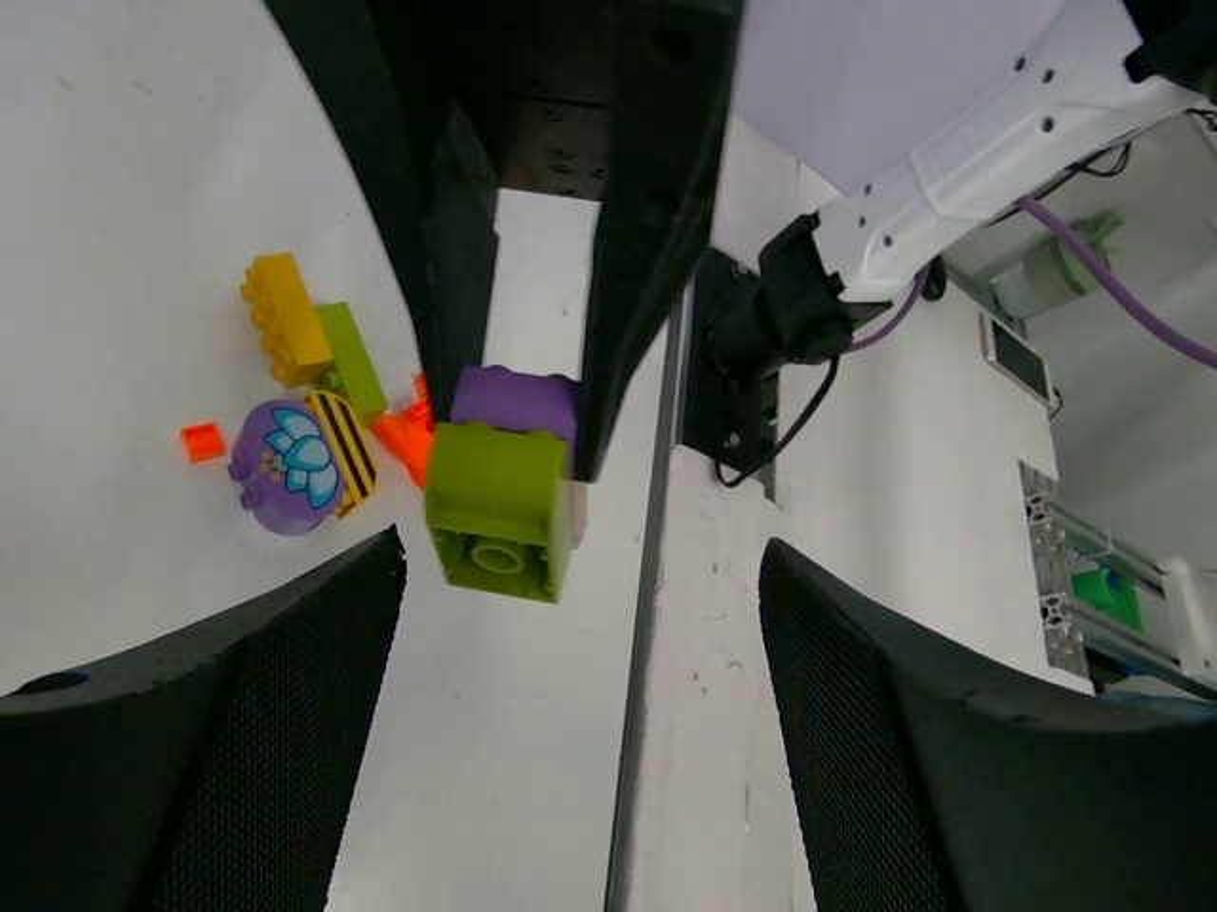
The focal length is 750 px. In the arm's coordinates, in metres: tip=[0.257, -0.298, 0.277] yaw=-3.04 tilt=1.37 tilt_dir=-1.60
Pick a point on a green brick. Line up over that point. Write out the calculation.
Green brick: pixel (497, 485)
Going straight down, the gripper lands at: (291, 697)
Gap right in the image: about -0.008 m, after correcting for the viewing angle (in raw pixels, the point is right of the landing spot)
Gap up in the image: about 0.020 m
Image right, in the arm's axes = (cos(yaw), sin(yaw)) = (cos(-3.04), sin(-3.04)) = (-0.995, -0.101)
Image up, in the arm's axes = (-sin(yaw), cos(yaw)) = (0.101, -0.995)
Move = gap right * image right + gap up * image up = -0.008 * (-0.995, -0.101) + 0.020 * (0.101, -0.995) = (0.010, -0.019) m
Goal = tip + move = (0.257, -0.298) + (0.010, -0.019) = (0.267, -0.317) m
Distance to move = sqrt(0.010^2 + (-0.019)^2) = 0.021 m
Lined up already (within 0.02 m)? 0.021 >= 0.02, so no
